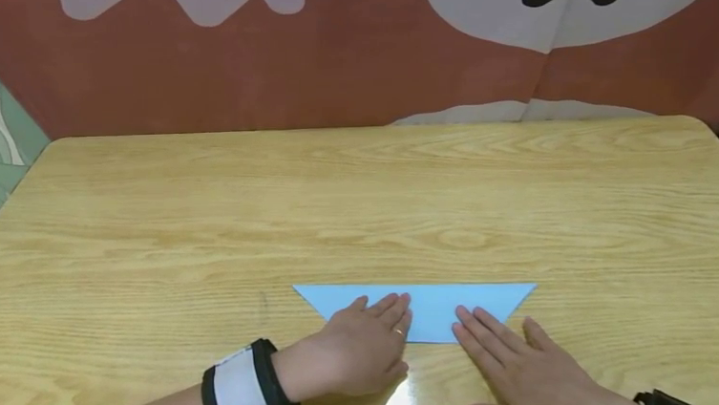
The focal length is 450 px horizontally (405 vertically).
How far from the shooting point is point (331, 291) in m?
0.515

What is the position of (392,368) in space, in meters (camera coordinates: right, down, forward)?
(0.028, 0.156, 0.414)

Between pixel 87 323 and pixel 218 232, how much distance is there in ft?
0.567

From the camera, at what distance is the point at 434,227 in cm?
56.8

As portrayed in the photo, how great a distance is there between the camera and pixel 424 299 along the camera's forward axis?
1.665 ft

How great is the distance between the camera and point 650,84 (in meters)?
0.600

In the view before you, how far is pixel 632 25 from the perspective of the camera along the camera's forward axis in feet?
1.688

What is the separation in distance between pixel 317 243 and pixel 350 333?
0.608 ft

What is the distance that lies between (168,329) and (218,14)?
0.393m

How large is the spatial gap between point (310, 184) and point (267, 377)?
12.54 inches

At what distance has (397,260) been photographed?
538 millimetres

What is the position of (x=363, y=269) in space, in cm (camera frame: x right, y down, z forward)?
(0.5, 8.3, 53.1)

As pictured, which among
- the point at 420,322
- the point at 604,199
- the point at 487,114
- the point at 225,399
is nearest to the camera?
the point at 225,399

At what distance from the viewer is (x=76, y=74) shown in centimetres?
59.9

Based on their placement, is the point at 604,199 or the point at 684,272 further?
the point at 604,199

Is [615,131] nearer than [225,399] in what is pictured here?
No

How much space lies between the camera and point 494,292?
50.9cm

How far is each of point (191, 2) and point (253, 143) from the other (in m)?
0.248

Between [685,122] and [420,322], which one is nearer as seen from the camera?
[420,322]

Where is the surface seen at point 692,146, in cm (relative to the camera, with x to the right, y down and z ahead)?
(45.8, -8.7, 63.3)

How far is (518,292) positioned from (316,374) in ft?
0.842

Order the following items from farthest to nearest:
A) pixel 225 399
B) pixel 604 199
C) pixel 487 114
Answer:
pixel 487 114 > pixel 604 199 > pixel 225 399

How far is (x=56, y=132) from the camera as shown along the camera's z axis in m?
0.696
